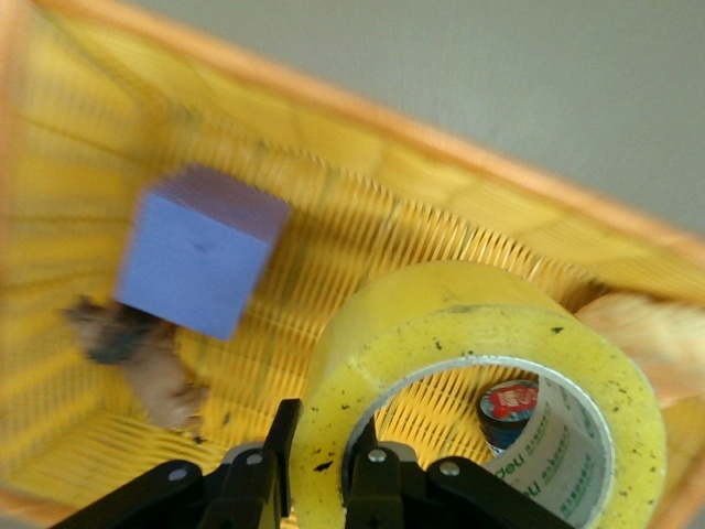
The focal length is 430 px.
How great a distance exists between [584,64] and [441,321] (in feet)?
0.644

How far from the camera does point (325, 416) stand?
0.397ft

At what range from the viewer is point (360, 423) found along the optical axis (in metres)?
0.122

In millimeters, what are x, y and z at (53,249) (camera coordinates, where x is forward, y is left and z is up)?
(224, 160, 9)

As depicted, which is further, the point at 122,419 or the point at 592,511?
the point at 122,419

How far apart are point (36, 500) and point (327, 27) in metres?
0.318

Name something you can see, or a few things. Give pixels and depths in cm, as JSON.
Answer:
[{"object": "small blue-white can", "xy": [510, 412], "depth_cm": 25.5}]

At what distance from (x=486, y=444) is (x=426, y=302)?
0.725 feet

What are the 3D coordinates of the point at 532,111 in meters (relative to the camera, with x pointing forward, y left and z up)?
(0.236, -0.099, 0.086)

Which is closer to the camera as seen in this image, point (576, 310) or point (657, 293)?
point (657, 293)

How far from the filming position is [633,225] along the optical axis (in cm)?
18.6

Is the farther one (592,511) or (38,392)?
(38,392)

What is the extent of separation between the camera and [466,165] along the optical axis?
18.1cm

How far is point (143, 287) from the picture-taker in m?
0.201

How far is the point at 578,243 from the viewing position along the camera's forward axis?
214mm

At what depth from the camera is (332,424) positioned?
122 mm

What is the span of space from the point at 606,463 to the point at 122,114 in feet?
0.864

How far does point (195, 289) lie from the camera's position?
0.659 feet
